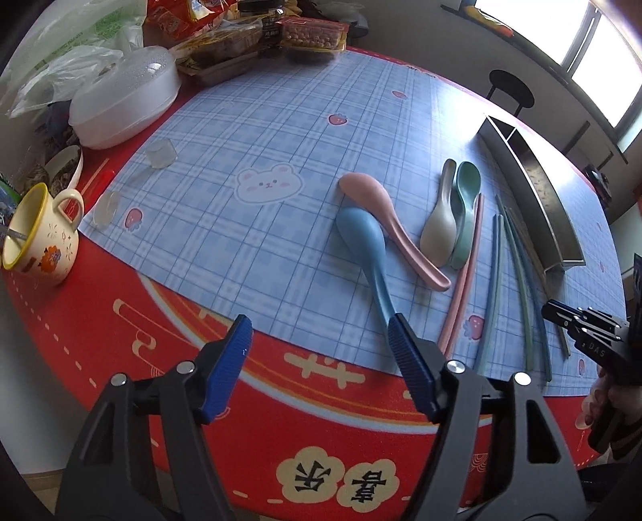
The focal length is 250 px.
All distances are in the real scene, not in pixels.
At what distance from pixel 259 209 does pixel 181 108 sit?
253 millimetres

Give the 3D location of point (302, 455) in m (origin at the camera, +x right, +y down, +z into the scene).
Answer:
(-0.014, 0.148, 0.141)

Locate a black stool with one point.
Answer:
[512, 88]

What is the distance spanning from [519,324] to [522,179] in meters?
0.203

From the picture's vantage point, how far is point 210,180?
23.2 cm

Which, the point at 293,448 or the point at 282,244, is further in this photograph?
the point at 282,244

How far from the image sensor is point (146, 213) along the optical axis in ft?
0.687

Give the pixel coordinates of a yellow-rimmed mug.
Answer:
(36,237)

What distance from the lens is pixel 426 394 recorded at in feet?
0.220

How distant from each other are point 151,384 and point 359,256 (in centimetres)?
17.2

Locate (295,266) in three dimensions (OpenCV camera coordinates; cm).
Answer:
(-2.1, 0.7, 20.3)

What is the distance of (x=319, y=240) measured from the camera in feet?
0.705

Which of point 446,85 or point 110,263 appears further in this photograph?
point 446,85

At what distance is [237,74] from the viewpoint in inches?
12.89

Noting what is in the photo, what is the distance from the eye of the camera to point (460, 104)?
375 mm

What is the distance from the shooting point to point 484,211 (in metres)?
0.255

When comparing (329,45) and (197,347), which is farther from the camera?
(329,45)

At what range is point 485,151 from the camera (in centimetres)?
31.2

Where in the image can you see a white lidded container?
(120,95)

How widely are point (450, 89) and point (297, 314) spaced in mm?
563
